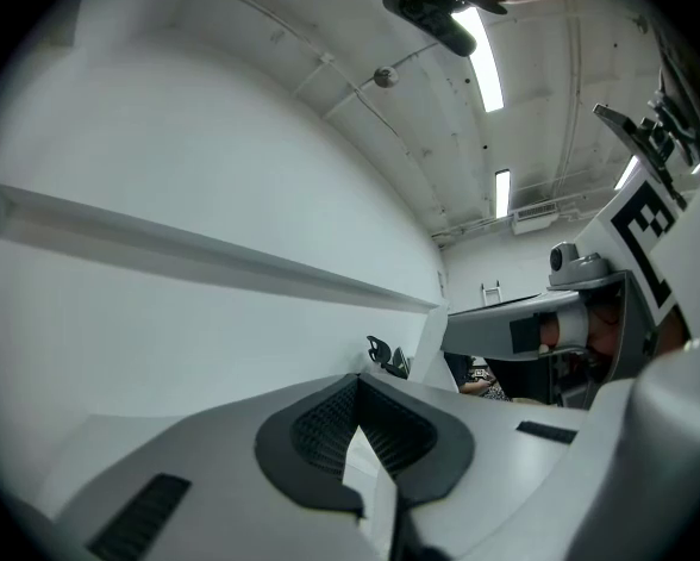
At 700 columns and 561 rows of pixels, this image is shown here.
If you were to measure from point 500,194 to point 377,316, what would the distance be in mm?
2403

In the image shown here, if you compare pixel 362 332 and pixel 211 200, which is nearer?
pixel 211 200

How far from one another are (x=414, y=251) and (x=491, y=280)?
2219 mm

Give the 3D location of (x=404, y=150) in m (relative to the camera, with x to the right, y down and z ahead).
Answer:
(0.585, -1.442, 1.705)

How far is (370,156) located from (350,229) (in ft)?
4.112

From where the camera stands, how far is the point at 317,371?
1024 mm

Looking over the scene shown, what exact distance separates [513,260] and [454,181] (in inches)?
86.85

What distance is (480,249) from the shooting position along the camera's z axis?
3.466m

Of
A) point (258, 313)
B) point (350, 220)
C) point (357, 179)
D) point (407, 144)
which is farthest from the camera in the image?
point (407, 144)

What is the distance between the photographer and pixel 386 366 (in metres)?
1.038

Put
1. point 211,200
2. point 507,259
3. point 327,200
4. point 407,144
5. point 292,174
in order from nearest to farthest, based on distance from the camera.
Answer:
point 211,200 < point 292,174 < point 327,200 < point 407,144 < point 507,259

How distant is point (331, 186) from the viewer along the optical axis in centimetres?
128.2

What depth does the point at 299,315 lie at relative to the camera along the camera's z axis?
40.31 inches

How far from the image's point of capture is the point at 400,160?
6.437 ft

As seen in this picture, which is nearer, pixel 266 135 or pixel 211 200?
pixel 211 200

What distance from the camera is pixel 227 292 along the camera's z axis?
0.745m

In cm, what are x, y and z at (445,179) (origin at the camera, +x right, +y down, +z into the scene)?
(144.7, -156.3, 235.4)

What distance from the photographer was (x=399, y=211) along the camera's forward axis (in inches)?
91.64

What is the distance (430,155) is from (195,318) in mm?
2855

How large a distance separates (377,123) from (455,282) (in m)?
3.426

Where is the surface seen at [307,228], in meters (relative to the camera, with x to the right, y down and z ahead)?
(-0.244, -0.304, 1.011)

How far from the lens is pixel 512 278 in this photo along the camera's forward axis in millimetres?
2922

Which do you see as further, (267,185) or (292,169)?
(292,169)
